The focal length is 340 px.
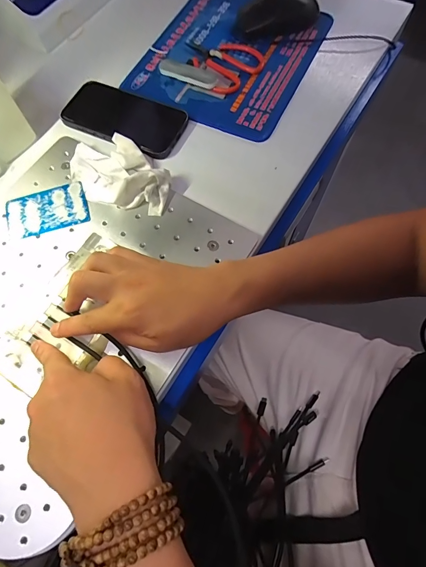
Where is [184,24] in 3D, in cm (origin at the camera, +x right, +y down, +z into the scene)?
(-4.0, -36.8, 48.3)

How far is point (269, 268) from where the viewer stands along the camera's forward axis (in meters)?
0.292

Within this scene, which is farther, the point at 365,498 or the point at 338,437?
the point at 338,437

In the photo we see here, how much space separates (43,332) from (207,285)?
0.154m

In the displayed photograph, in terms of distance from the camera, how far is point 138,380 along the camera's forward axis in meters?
0.244

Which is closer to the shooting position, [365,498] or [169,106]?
[365,498]

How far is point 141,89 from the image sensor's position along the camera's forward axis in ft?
1.419

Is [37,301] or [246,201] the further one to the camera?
[246,201]

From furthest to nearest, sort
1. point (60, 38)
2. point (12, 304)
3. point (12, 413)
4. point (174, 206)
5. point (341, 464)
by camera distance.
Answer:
1. point (60, 38)
2. point (341, 464)
3. point (174, 206)
4. point (12, 304)
5. point (12, 413)

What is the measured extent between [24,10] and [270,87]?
0.338 m

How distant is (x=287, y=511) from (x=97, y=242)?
0.390 meters

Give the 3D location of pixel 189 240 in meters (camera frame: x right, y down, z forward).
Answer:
(-0.024, -0.044, 0.348)

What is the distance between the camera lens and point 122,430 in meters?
0.204

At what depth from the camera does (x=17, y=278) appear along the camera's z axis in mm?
331

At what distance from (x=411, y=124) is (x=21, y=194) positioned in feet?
4.434

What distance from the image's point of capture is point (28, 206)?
36.2 centimetres

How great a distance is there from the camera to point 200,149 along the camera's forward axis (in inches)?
15.80

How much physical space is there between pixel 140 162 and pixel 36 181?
0.392 ft

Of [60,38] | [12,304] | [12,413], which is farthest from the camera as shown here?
[60,38]

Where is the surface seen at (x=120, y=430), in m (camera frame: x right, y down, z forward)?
(-0.056, 0.089, 0.203)

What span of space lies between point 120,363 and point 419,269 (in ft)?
0.963

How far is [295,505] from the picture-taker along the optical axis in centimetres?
41.8

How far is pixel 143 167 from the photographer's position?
382 mm
